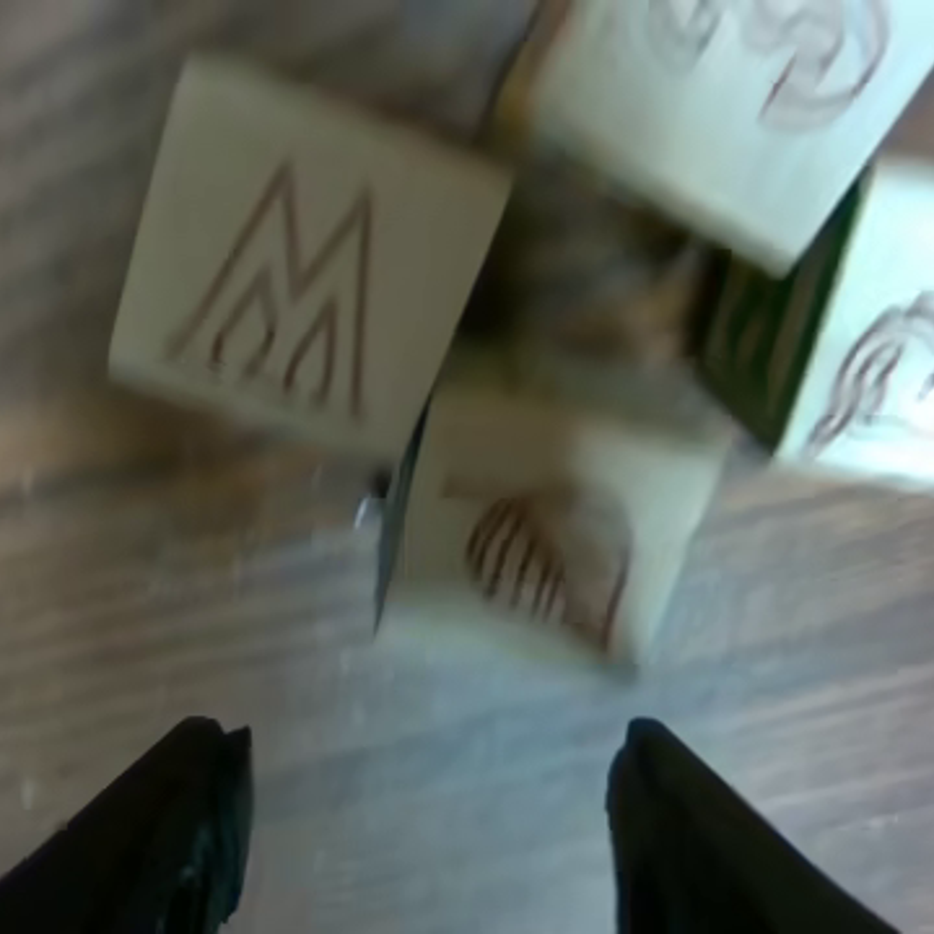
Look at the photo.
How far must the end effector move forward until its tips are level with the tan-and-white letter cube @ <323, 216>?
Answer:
Around 0.7 centimeters forward.
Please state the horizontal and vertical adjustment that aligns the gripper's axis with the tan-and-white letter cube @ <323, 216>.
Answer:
The gripper should go 0.6 centimeters left and 5.9 centimeters up.
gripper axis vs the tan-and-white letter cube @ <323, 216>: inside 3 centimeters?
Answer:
No
